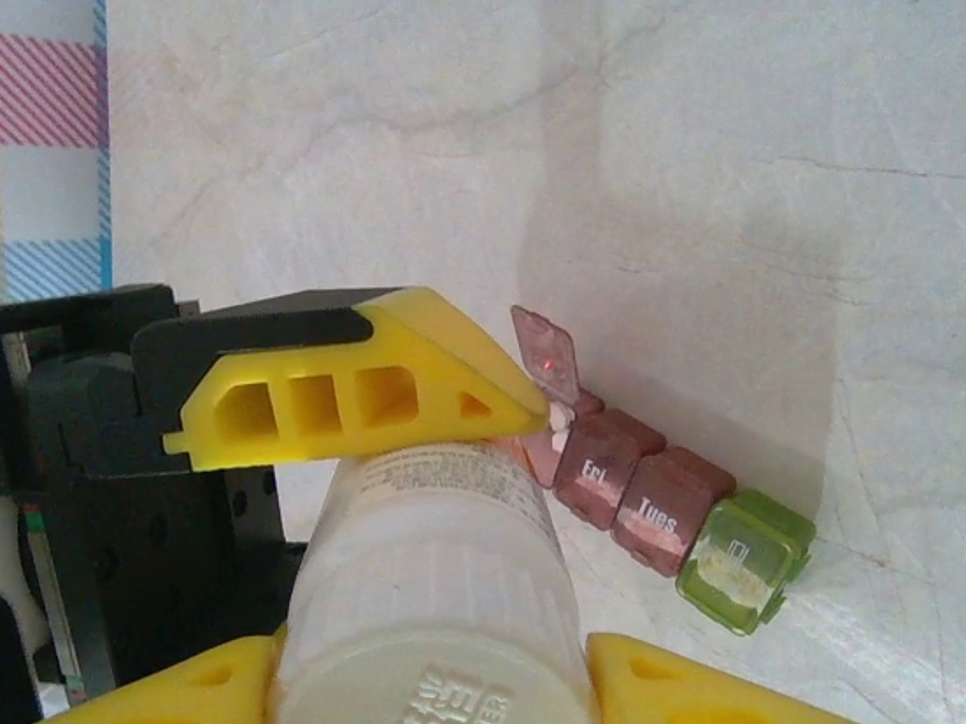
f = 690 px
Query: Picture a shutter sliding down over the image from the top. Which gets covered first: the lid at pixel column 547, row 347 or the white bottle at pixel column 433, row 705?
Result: the lid
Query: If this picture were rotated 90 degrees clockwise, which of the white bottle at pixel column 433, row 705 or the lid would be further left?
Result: the white bottle
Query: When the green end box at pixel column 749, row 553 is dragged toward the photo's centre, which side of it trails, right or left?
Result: right
